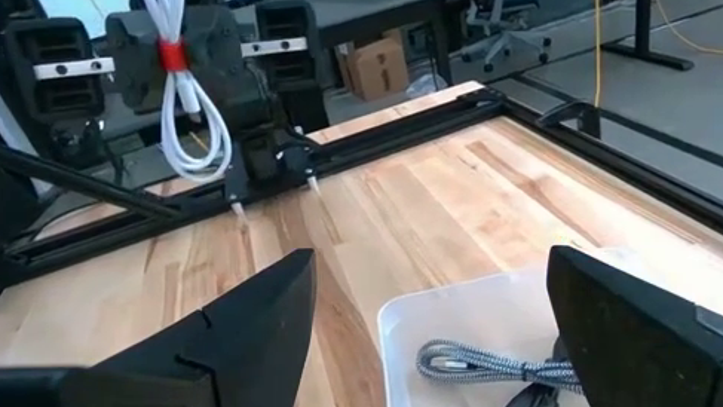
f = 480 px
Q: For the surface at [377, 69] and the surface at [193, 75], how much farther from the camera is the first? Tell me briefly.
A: Roughly 3.010 m farther from the camera.
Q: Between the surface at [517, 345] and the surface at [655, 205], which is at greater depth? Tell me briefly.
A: The more distant is the surface at [655, 205].
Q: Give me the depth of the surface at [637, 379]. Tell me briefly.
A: Somewhere near 0.072 m.
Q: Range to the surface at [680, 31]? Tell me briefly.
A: About 3.152 m from the camera.
